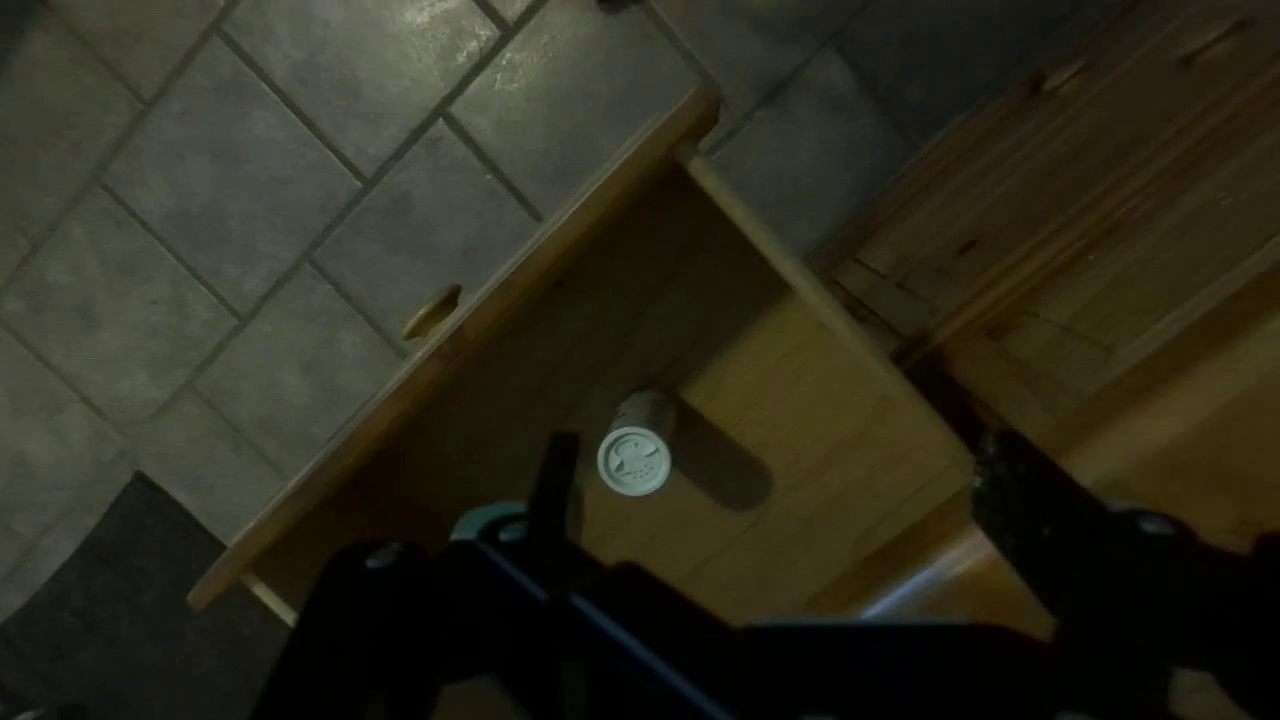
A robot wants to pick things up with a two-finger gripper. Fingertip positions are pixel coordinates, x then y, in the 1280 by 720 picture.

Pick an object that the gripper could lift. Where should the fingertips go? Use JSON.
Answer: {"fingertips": [[591, 424], [690, 455]]}

